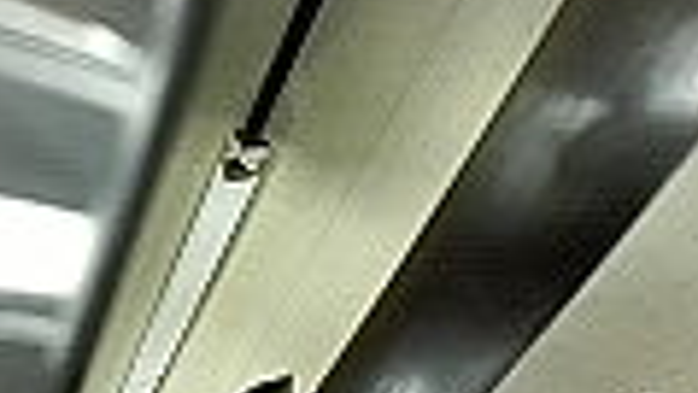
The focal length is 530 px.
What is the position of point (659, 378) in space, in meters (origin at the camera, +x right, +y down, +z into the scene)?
(0.382, 0.224, 0.631)

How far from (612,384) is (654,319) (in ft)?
0.336

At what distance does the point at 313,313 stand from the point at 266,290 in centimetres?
11.9

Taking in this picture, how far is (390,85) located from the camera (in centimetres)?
80.2

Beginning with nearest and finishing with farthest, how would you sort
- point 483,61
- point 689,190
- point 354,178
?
point 689,190 → point 483,61 → point 354,178

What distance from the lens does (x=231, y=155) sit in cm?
84.6

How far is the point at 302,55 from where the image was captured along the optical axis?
881 millimetres

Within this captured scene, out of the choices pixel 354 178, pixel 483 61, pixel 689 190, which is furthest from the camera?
pixel 354 178

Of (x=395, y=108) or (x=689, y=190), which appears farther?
(x=395, y=108)

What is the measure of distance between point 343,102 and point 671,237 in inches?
19.98

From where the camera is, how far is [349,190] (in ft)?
2.908

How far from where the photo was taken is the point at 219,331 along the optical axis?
115.9cm

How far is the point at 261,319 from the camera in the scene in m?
1.077

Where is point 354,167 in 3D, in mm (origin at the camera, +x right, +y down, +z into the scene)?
(11, -49, 868)

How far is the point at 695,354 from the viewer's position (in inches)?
23.88

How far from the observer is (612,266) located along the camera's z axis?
0.633 metres

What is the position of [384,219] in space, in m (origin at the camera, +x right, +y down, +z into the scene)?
(0.058, 0.037, 0.852)

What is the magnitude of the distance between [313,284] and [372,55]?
16.64 inches

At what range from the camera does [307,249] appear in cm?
96.5

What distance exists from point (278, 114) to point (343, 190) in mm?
177

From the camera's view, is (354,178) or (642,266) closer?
(642,266)

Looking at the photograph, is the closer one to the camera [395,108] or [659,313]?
[659,313]

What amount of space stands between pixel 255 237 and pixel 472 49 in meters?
0.555
